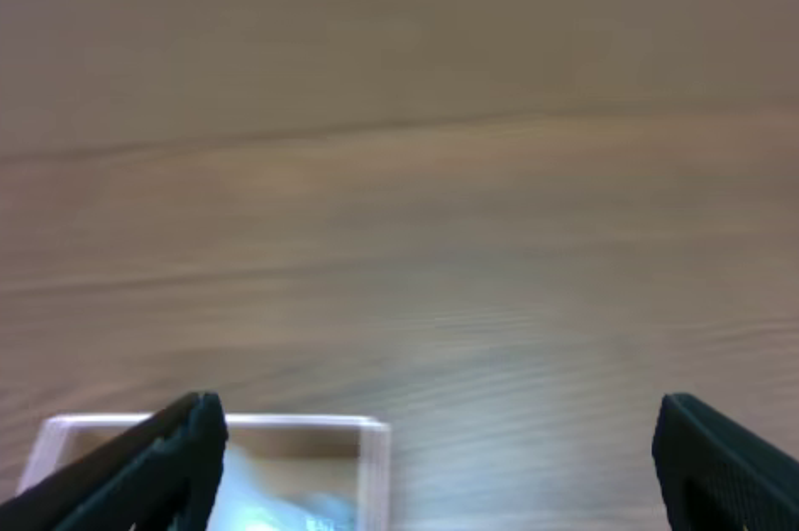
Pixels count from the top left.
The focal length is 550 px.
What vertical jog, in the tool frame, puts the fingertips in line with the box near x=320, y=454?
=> down: 0.236 m
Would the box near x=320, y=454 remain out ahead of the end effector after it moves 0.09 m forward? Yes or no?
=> yes
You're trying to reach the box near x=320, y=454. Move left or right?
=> left
